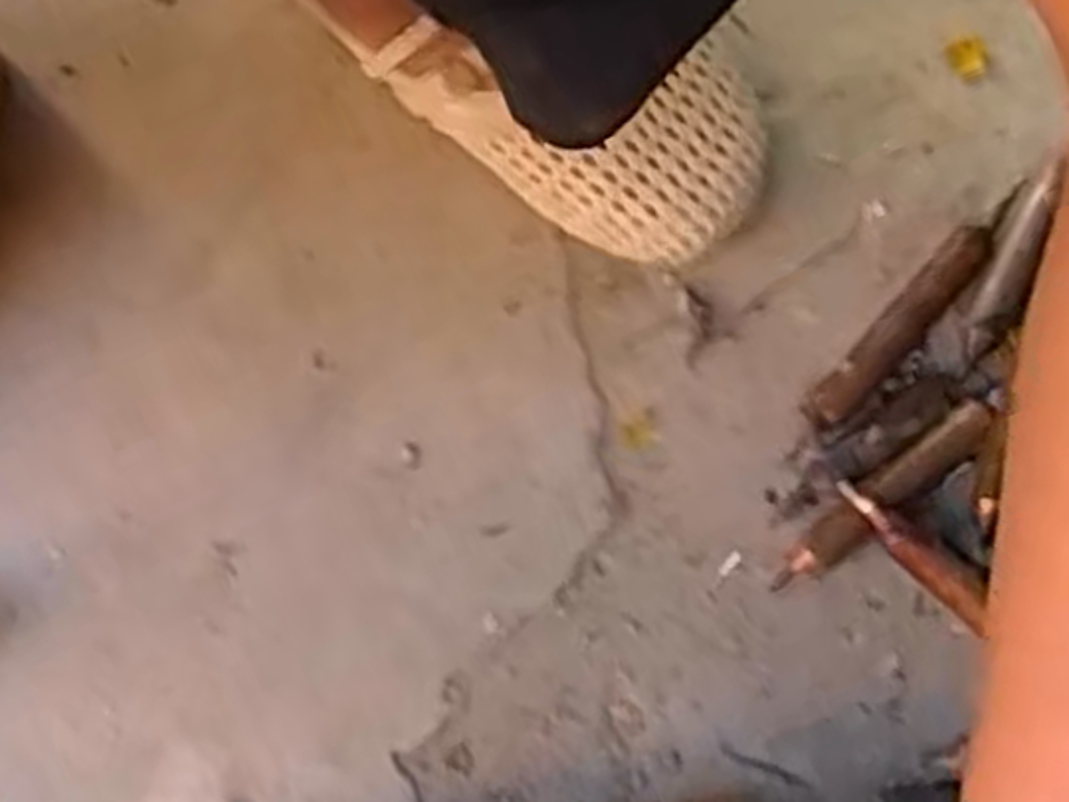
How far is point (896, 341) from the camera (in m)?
0.608
